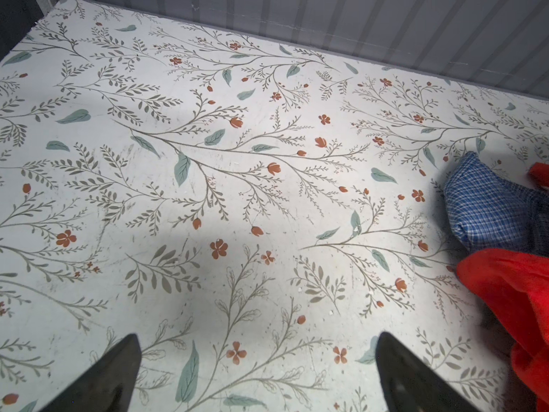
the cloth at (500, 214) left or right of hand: Right
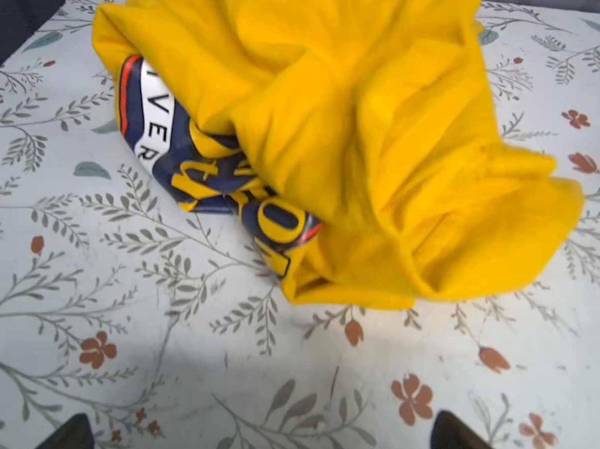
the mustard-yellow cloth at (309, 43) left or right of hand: Right
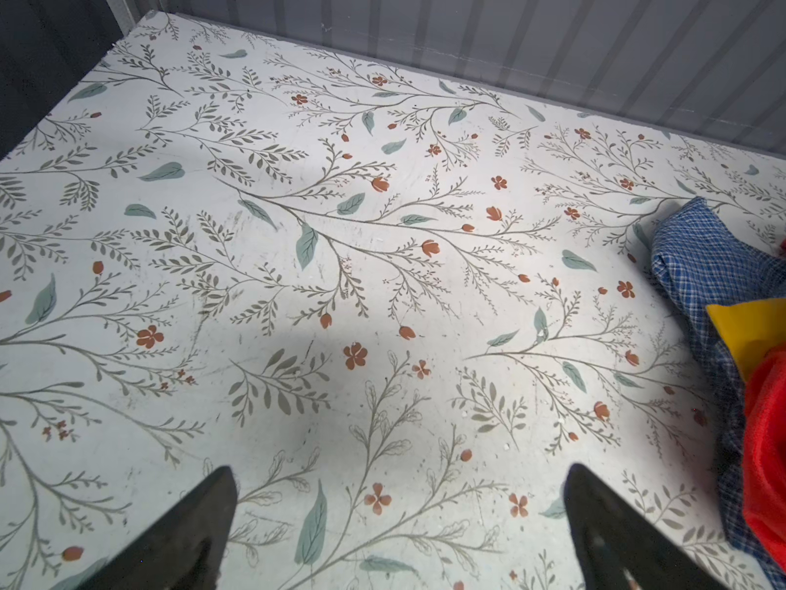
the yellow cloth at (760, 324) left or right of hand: Right
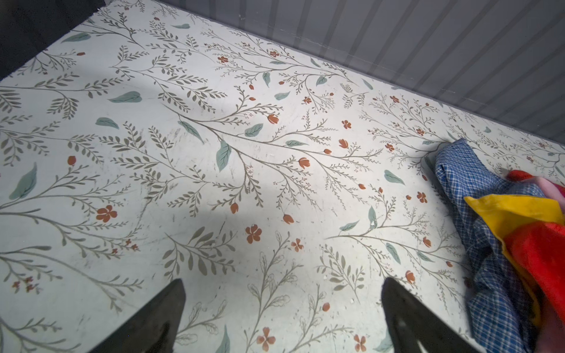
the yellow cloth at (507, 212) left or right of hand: Right
